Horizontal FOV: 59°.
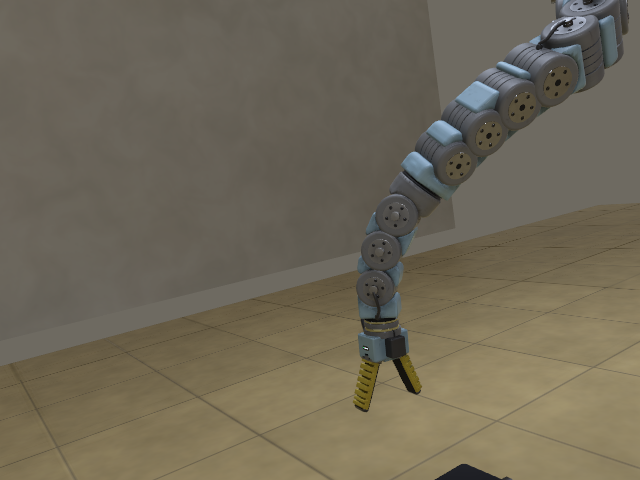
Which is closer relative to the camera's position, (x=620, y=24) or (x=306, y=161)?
(x=620, y=24)

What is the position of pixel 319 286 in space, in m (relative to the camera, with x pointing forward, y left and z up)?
(4.012, 0.004, -0.332)

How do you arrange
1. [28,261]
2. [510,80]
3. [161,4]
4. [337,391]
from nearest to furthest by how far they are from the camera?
1. [510,80]
2. [337,391]
3. [28,261]
4. [161,4]

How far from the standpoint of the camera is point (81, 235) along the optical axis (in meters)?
4.067

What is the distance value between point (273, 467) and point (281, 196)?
3.631m

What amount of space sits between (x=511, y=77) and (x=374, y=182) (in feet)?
15.407

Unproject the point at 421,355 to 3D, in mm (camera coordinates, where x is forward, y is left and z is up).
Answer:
(2232, -404, -459)

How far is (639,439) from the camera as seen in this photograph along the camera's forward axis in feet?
4.536

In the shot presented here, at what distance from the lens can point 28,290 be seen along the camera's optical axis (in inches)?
152.60

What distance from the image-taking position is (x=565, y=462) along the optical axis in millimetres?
1331

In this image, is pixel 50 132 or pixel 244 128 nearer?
pixel 50 132

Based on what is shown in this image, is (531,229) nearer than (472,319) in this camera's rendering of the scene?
No

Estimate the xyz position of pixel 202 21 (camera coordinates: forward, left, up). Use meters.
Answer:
(4.578, 0.958, 1.782)

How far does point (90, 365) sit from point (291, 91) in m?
3.107

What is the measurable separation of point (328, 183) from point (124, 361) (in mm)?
2928

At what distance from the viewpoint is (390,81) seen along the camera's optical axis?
5.709 m

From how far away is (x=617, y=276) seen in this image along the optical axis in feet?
9.904

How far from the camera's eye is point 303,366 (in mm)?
2314

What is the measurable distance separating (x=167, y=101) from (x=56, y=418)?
2891 mm

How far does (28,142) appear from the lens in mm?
3873

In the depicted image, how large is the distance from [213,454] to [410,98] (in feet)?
16.010

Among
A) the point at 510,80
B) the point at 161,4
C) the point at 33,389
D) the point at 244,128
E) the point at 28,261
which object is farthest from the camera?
the point at 244,128

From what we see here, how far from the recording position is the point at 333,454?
1.538 metres
